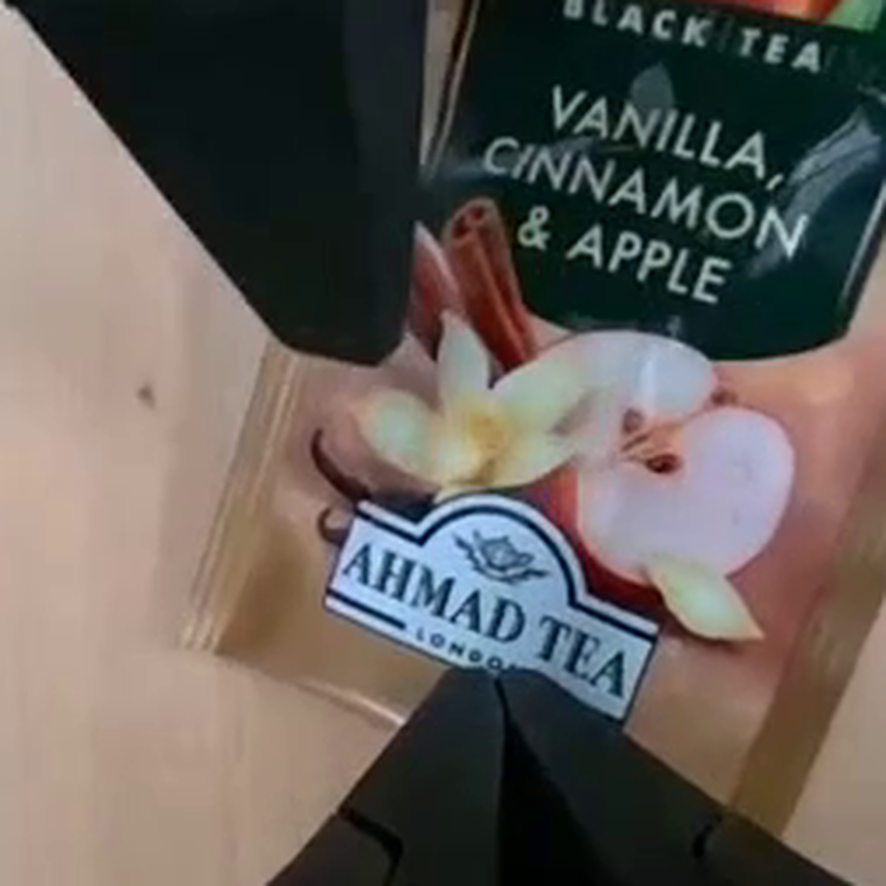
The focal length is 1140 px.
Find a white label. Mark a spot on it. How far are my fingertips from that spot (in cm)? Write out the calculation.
Where the fingertips would meet: at (513, 706), depth: about 10.9 cm
White label: at (464, 583), depth: about 11.2 cm
Ahead = object depth - fingertip depth = 11.2 - 10.9 = 0.3 cm
Right of the fingertips: about -0.5 cm
Down from the fingertips: about -1.2 cm
Total distance = sqrt(ahead^2 + right^2 + down^2) = sqrt(0.3^2 + (-0.5)^2 + (-1.2)^2) = 1.3 cm
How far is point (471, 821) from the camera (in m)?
0.07
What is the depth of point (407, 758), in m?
0.08
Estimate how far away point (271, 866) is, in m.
0.12
